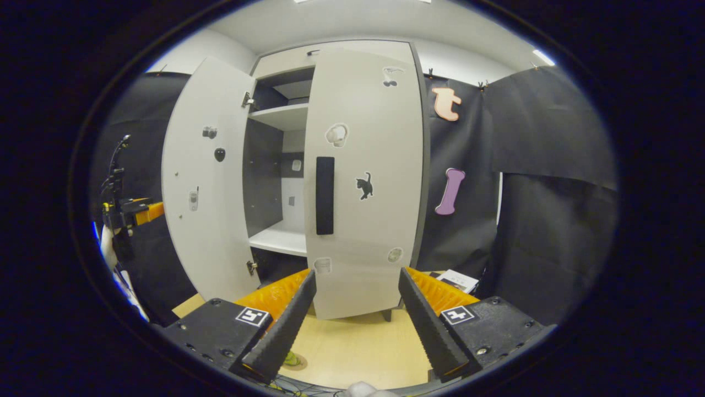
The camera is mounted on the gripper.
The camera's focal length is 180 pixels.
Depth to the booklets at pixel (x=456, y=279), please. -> 0.575 m
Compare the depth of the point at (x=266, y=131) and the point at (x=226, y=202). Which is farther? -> The point at (x=266, y=131)
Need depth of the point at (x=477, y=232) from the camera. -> 0.897 m
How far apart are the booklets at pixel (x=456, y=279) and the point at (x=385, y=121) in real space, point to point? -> 0.705 m
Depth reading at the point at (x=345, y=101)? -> 0.309 m
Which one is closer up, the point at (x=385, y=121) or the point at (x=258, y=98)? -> The point at (x=385, y=121)
